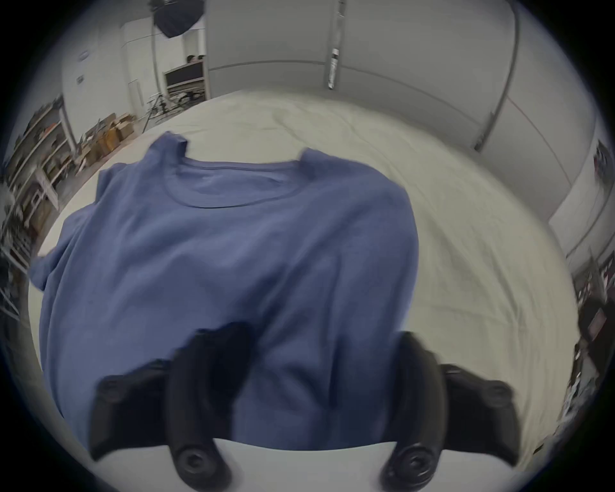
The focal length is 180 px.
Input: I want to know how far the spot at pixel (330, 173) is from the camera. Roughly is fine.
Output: That's 0.20 m.
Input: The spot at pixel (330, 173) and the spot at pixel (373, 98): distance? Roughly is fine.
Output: Estimated: 0.20 m.
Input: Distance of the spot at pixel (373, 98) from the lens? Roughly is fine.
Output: About 0.23 m.
